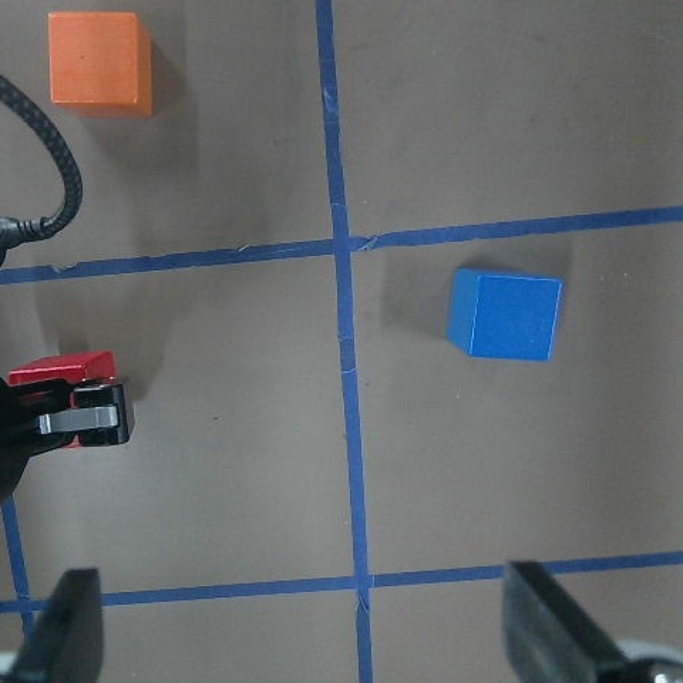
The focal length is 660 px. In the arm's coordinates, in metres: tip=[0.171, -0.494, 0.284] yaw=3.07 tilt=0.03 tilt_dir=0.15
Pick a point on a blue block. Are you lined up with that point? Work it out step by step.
Blue block: at (504, 313)
Where the gripper would land: (279, 377)
Offset right in the image ≈ 0.129 m
Offset up in the image ≈ 0.045 m
Image right, in the arm's axes = (cos(yaw), sin(yaw)) = (cos(3.07), sin(3.07)) = (-0.997, 0.072)
Image up, in the arm's axes = (-sin(yaw), cos(yaw)) = (-0.072, -0.997)
Move = offset right × image right + offset up × image up = 0.129 × (-0.997, 0.072) + 0.045 × (-0.072, -0.997) = (-0.132, -0.036) m
Goal = tip + move = (0.171, -0.494) + (-0.132, -0.036) = (0.039, -0.530) m
Distance to move = √((-0.132)² + (-0.036)²) = 0.137 m
Lined up (within 0.02 m)? 0.137 ≥ 0.02, so no
